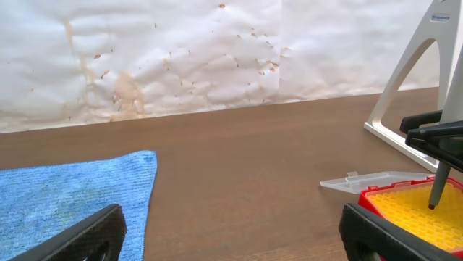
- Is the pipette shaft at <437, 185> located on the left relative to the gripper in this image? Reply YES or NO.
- NO
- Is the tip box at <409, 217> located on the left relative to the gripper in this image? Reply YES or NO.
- NO
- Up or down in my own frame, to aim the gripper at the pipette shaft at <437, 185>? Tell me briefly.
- It's down in the gripper's frame.
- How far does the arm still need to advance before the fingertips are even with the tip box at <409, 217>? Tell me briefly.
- 11.3 cm from the fingertips.
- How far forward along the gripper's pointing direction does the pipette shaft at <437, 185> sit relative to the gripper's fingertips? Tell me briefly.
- The pipette shaft at <437, 185>: 13.3 cm.
